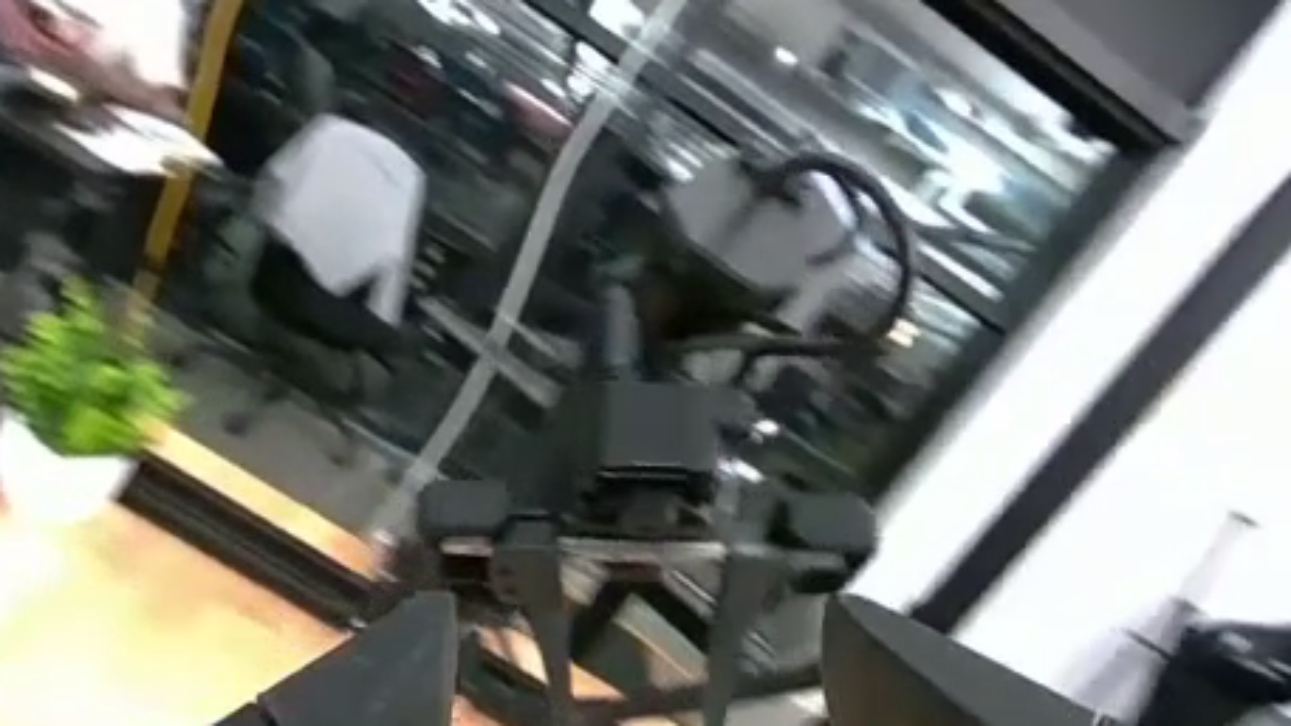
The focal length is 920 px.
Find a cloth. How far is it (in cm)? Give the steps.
Pixel: (343, 185)
Endpoints: (288, 144), (411, 267)
Size in pixels = sqrt((411 - 288)**2 + (267 - 144)**2) = 174 px
Real size ~ 61.8 cm
Depth = focal length * real size / size in pixels = 920 * 61.8 / 174 = 326.8 cm
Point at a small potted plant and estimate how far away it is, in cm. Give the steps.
Pixel: (91, 399)
Endpoints: (13, 345), (135, 466)
Size in pixels = sqrt((135 - 13)**2 + (466 - 345)**2) = 172 px
Real size ~ 12.4 cm
Depth = focal length * real size / size in pixels = 920 * 12.4 / 172 = 66.3 cm
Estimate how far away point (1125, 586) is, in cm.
329.5
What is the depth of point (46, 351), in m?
0.671
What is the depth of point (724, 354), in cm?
39.2
